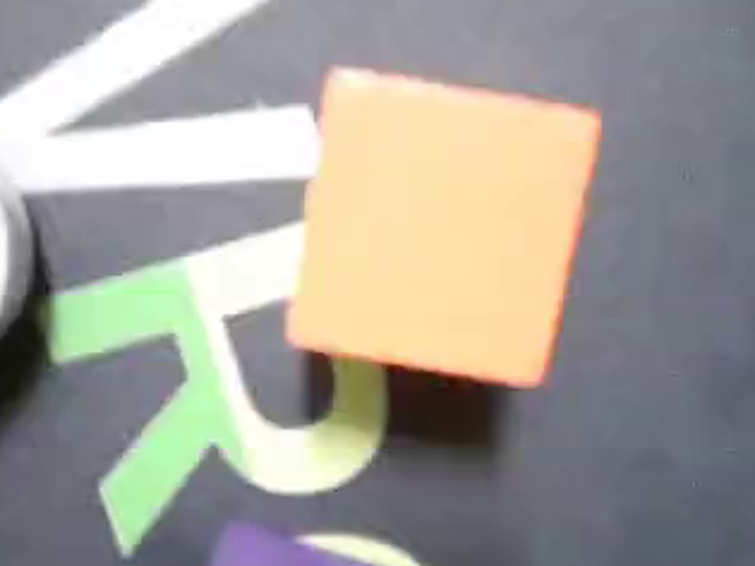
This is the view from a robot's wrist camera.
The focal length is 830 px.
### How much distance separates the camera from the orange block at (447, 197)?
about 76 millimeters

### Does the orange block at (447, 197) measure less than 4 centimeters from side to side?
yes

